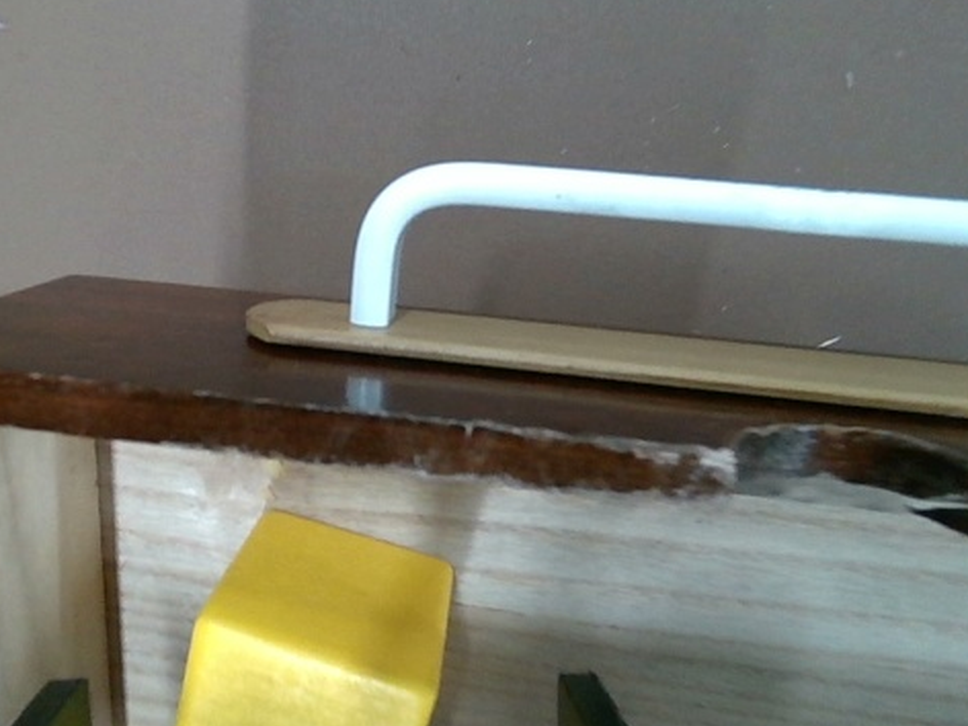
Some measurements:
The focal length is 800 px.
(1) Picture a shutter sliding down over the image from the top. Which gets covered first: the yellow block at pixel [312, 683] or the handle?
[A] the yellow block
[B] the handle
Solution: [B]
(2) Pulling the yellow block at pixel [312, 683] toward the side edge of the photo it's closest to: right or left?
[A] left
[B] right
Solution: [A]
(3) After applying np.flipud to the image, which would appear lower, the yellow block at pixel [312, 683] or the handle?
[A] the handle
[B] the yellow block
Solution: [A]
